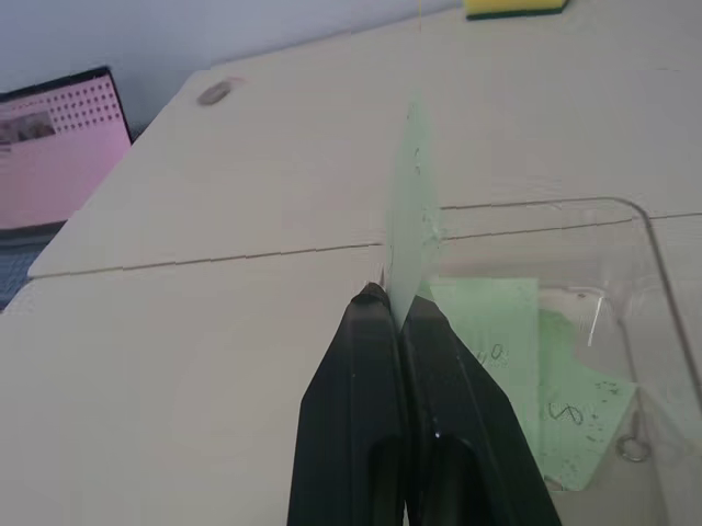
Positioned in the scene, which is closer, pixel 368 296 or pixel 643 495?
pixel 368 296

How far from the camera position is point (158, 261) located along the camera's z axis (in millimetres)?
324

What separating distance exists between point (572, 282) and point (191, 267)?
240 mm

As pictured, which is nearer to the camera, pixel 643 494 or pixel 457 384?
pixel 457 384

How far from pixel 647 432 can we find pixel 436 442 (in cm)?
14.4

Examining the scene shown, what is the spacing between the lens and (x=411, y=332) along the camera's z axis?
0.074 meters

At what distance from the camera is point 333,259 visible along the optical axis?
26.8 cm

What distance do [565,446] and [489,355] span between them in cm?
4.1

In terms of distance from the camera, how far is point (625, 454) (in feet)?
0.506

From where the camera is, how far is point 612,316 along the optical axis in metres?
0.191

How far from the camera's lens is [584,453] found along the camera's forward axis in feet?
0.505

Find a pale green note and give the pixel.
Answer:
(416, 208)

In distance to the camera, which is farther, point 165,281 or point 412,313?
point 165,281

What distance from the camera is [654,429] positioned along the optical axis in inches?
6.24

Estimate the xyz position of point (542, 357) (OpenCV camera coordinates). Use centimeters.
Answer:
(7.6, 3.6, 17.3)

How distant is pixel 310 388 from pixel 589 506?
132 millimetres

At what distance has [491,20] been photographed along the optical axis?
0.459 m

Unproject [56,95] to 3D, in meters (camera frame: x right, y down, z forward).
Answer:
(-0.409, -0.238, 0.597)
